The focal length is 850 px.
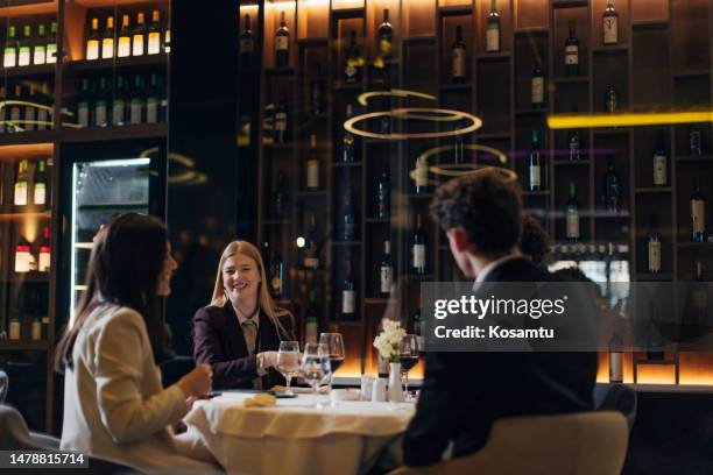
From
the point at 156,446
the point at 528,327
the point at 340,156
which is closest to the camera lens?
the point at 156,446

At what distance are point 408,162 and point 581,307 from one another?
2.81 m

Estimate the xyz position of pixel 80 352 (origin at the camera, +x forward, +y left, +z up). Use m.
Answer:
(2.07, 0.67, -0.28)

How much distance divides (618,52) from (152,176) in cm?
273

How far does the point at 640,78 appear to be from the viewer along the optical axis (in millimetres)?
4727

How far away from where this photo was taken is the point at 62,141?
16.8 feet

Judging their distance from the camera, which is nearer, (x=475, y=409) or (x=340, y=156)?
(x=475, y=409)

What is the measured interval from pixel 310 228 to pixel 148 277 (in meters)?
2.87

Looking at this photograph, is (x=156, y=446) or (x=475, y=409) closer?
(x=475, y=409)

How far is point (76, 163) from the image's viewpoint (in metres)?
5.10

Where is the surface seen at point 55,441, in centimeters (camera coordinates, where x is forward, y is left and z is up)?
(240, 85, -58)

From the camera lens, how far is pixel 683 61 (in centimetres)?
465

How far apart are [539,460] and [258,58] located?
3757 millimetres

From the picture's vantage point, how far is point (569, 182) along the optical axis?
4.74 meters

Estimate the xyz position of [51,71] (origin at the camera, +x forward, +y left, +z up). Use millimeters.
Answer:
(5258, 1878, 1024)

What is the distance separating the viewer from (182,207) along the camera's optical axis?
4.82 m

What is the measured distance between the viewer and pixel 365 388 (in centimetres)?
280

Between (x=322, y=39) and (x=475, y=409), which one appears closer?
(x=475, y=409)

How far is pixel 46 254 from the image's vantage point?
5.18 meters

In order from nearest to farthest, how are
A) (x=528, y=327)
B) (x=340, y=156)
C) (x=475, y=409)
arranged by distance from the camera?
(x=475, y=409) < (x=528, y=327) < (x=340, y=156)

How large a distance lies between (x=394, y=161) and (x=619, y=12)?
1.51 metres

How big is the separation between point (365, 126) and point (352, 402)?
2.60 m

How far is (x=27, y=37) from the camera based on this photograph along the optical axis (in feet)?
17.7
